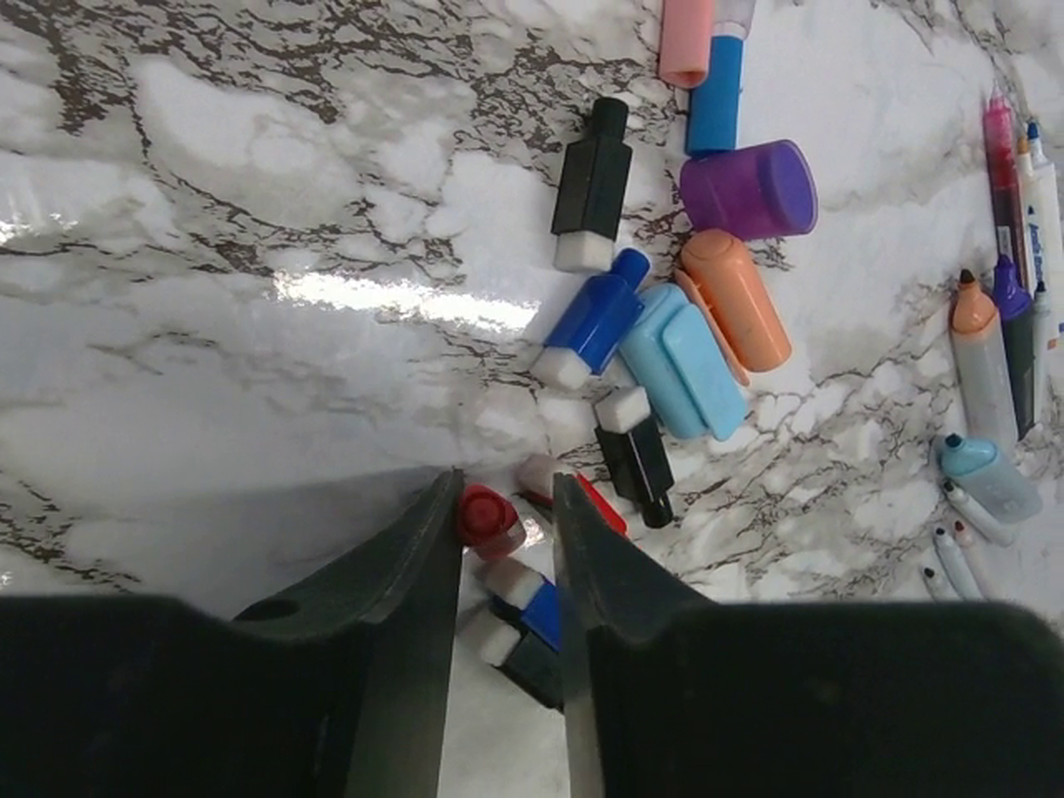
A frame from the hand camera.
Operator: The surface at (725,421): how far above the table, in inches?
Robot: 0.7
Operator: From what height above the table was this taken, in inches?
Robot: 5.3
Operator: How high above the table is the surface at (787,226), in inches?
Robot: 1.1
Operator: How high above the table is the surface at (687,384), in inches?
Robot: 0.7
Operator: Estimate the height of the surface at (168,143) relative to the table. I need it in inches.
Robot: 0.0
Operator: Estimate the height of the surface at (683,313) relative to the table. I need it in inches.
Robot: 0.7
